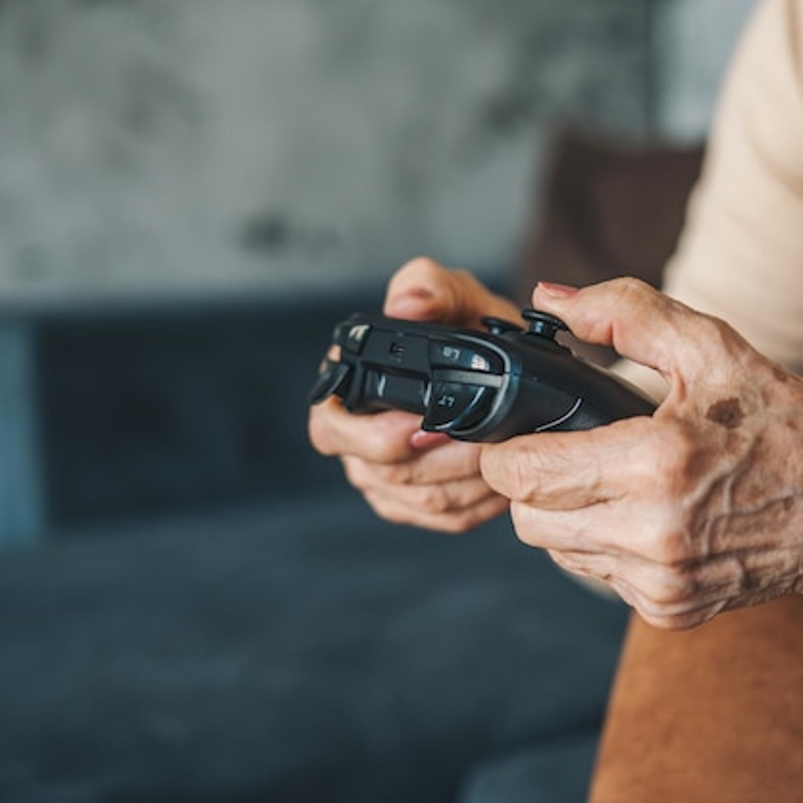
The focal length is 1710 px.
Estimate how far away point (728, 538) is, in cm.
57.5
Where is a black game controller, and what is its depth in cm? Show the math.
Pixel: (476, 376)
Edge pixels: (330, 361), (653, 403)
Size in pixels = √((653 − 330)² + (403 − 361)²) = 326 px
Real size ≈ 11.5 cm
Distance from the camera = focal length × real size ÷ size in pixels = 1710 × 11.5 ÷ 326 = 60.3 cm
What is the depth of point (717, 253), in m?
0.865
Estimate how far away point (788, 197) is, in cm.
85.5
